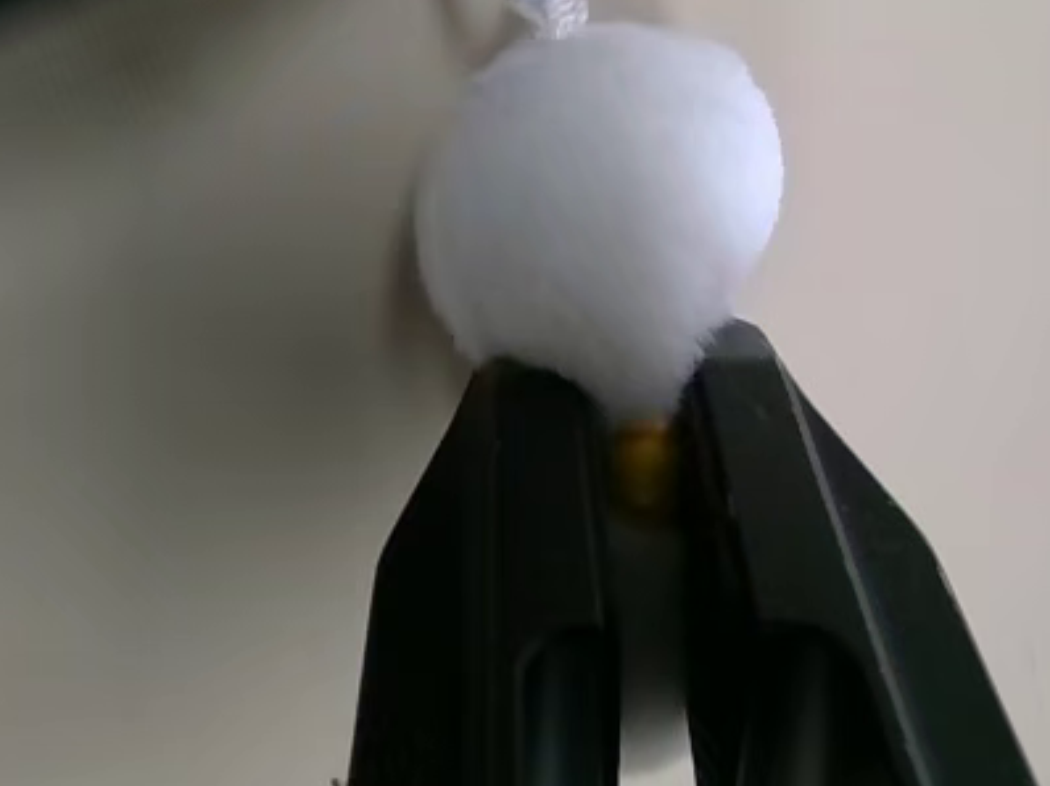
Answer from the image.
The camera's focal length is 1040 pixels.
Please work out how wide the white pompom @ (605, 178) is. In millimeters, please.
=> 27
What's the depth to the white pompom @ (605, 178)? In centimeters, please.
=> 7.7
